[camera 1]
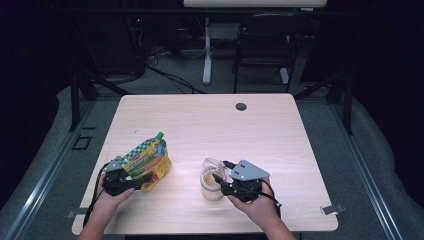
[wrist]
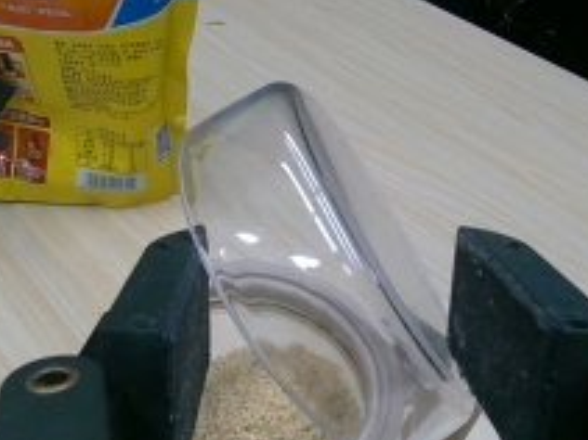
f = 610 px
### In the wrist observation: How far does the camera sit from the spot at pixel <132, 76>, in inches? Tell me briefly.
Somewhere near 10.9 inches.

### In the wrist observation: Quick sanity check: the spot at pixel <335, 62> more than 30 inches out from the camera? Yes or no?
No.

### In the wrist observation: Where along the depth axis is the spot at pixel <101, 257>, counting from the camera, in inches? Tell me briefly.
11.5 inches from the camera.

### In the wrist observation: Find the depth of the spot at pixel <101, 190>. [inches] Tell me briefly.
Looks like 12.2 inches.

